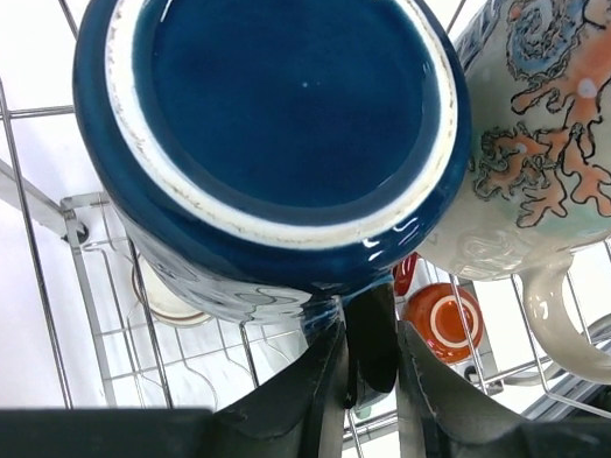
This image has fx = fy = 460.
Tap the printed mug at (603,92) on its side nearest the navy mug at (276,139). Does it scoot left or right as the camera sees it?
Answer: right
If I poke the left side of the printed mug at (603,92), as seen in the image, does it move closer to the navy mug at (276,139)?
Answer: no
